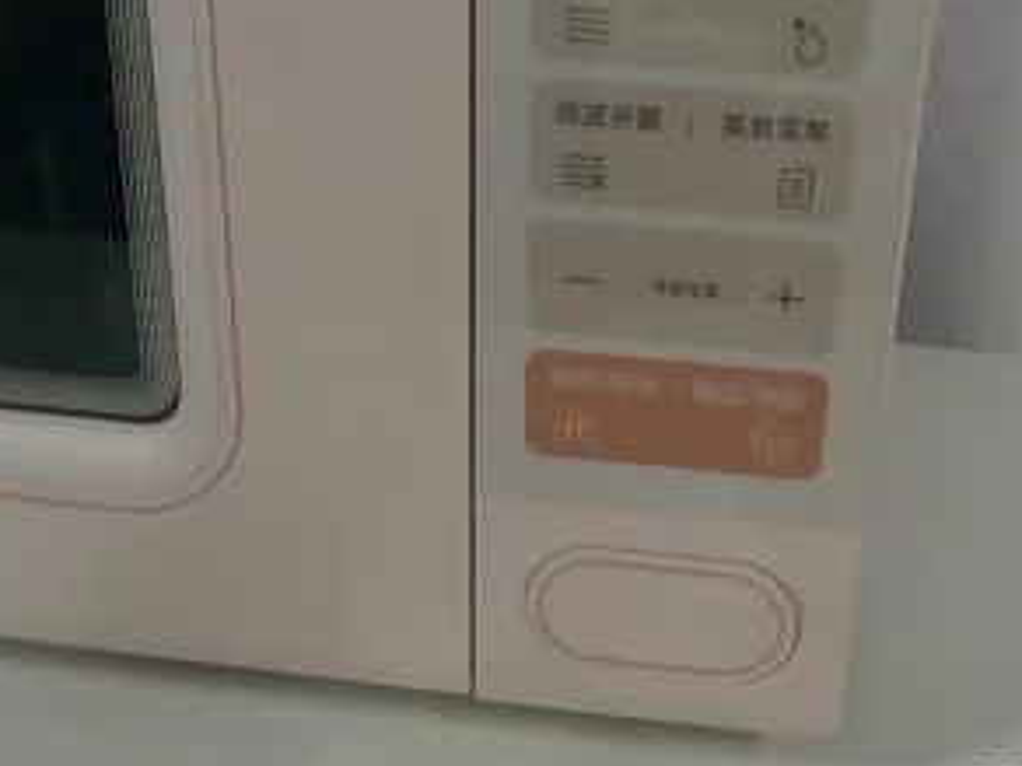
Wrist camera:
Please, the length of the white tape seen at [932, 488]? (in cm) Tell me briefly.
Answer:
The camera can't see the white tape from here.
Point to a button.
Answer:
[670, 617]
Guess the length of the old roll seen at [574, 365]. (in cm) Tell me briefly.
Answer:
This photo doesn't show any old roll.
